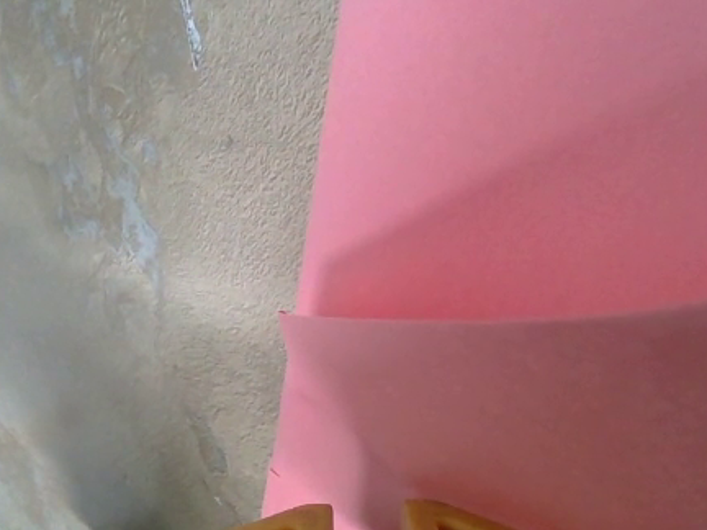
Query: Tell me the distance between pixel (x=138, y=481) and pixel (x=336, y=89). Give it in m. Roughly is fine. Format: JSON
Result: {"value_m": 0.12}
Query: Pixel (x=117, y=398) to pixel (x=604, y=365), how far? Give it in m. Roughly is fine. Format: JSON
Result: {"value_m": 0.12}
Query: How far is pixel (x=604, y=365) from me, looking through this camera? Give it in m. Roughly is fine. Format: JSON
Result: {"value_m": 0.06}
Query: For this image, determine the depth of pixel (x=267, y=421). Give it in m. Roughly is fine. Format: JSON
Result: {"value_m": 0.11}
Query: farther from camera: pixel (x=336, y=89) than pixel (x=117, y=398)? Format: JSON
Result: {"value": false}
Query: Find the real distance, not the image one, between pixel (x=367, y=401) and pixel (x=267, y=421). Give it in m. Roughly is fine. Format: JSON
Result: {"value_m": 0.03}
Query: Identify whichever of pixel (x=339, y=128) and pixel (x=138, y=481) lies farther from the camera. Format: JSON
Result: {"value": "pixel (x=138, y=481)"}
